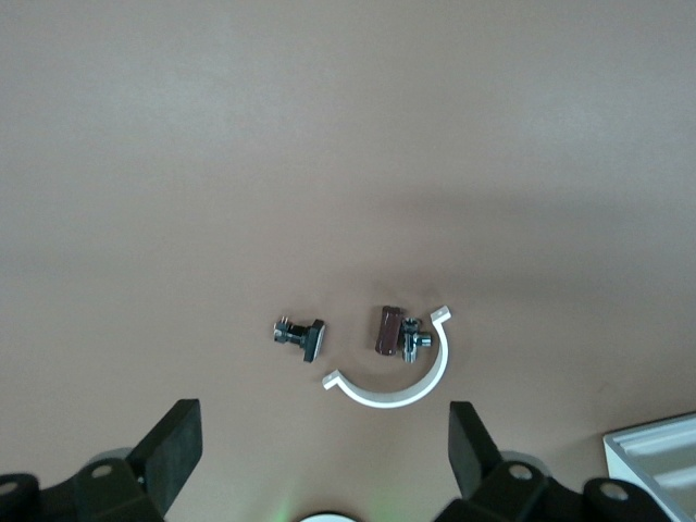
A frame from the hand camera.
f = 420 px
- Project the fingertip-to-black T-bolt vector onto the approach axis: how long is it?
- Around 390 millimetres
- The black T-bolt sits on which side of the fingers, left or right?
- Left
